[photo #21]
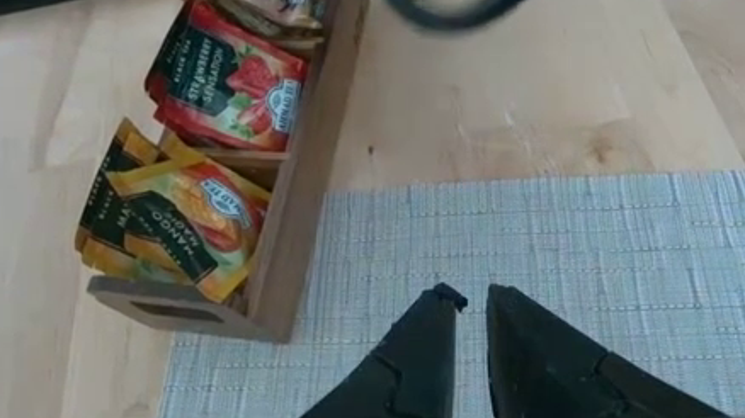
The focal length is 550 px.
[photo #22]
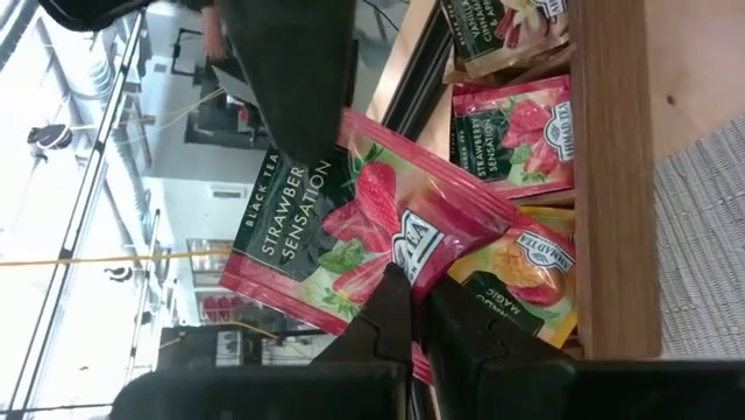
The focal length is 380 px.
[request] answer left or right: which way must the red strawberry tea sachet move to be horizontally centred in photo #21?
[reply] right
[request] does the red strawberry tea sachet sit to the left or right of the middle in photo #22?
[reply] right
